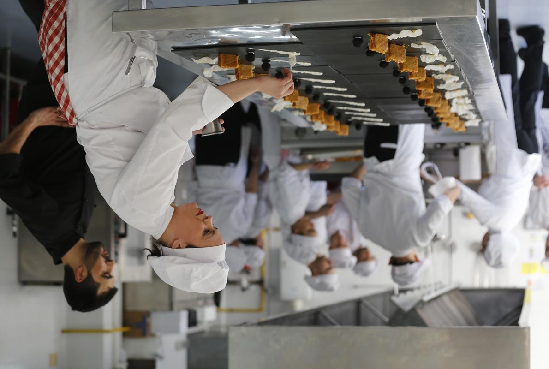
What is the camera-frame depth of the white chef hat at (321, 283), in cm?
610.2
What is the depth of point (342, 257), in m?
6.438
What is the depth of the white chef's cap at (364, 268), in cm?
672.3
